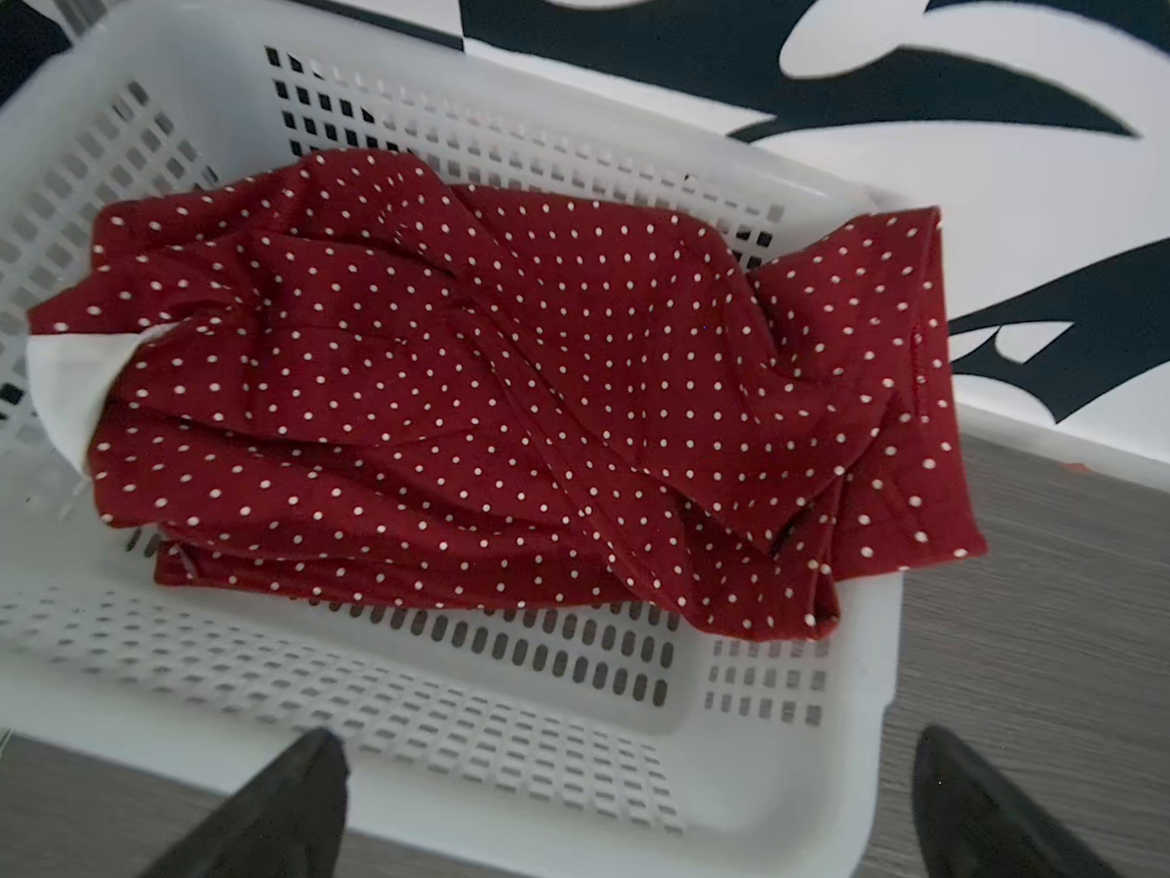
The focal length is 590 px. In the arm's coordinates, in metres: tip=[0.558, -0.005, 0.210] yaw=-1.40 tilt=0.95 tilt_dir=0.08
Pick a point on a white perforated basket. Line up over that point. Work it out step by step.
White perforated basket: pixel (596, 748)
Where the gripper would land: (568, 764)
Error right in the picture ~ 0.012 m
Error up in the picture ~ 0.004 m
Picture right, in the arm's axes = (cos(yaw), sin(yaw)) = (cos(-1.40), sin(-1.40)) = (0.170, -0.985)
Picture up, in the arm's axes = (-sin(yaw), cos(yaw)) = (0.985, 0.170)
Move = error right * picture right + error up * picture up = 0.012 * (0.170, -0.985) + 0.004 * (0.985, 0.170) = (0.006, -0.011) m
Target = tip + move = (0.558, -0.005) + (0.006, -0.011) = (0.564, -0.016) m
Length of the move = sqrt(0.006**2 + (-0.011)**2) = 0.013 m
Lined up before the move (within 0.02 m)? 0.013 < 0.02, so yes
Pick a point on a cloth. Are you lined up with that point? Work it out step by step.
Cloth: pixel (468, 395)
Where the gripper would land: (568, 764)
Error right in the picture ~ -0.052 m
Error up in the picture ~ 0.150 m
Picture right, in the arm's axes = (cos(yaw), sin(yaw)) = (cos(-1.40), sin(-1.40)) = (0.170, -0.985)
Picture up, in the arm's axes = (-sin(yaw), cos(yaw)) = (0.985, 0.170)
Move = error right * picture right + error up * picture up = -0.052 * (0.170, -0.985) + 0.150 * (0.985, 0.170) = (0.139, 0.077) m
Target = tip + move = (0.558, -0.005) + (0.139, 0.077) = (0.697, 0.072) m
Length of the move = sqrt(0.139**2 + 0.077**2) = 0.159 m
Lined up (within 0.02 m)? 0.159 >= 0.02, so no
